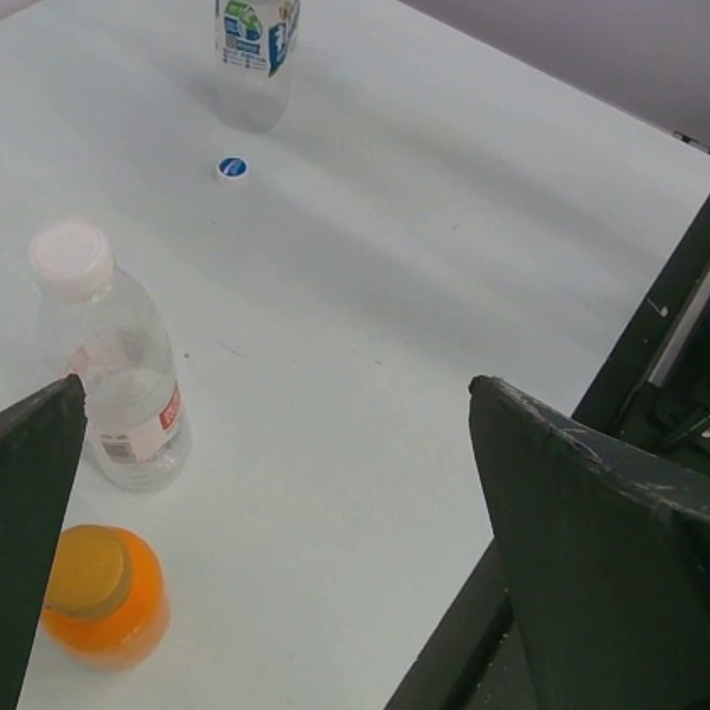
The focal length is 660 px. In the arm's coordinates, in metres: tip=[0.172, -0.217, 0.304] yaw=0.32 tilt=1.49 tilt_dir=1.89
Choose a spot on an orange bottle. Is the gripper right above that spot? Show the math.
Orange bottle: pixel (106, 609)
Going straight down, the gripper lands at: (252, 626)
Error right in the picture ≈ -0.068 m
Error up in the picture ≈ -0.011 m, after correcting for the viewing angle (in raw pixels, the point is above the landing spot)
Picture right, in the arm's axes = (cos(yaw), sin(yaw)) = (cos(0.32), sin(0.32)) = (0.949, 0.315)
Picture up, in the arm's axes = (-sin(yaw), cos(yaw)) = (-0.315, 0.949)
Move = error right × picture right + error up × picture up = -0.068 × (0.949, 0.315) + (-0.011) × (-0.315, 0.949) = (-0.061, -0.032) m
Goal = tip + move = (0.172, -0.217) + (-0.061, -0.032) = (0.111, -0.249) m
Length of the move = √((-0.061)² + (-0.032)²) = 0.069 m
Lined up (within 0.02 m)? 0.069 ≥ 0.02, so no
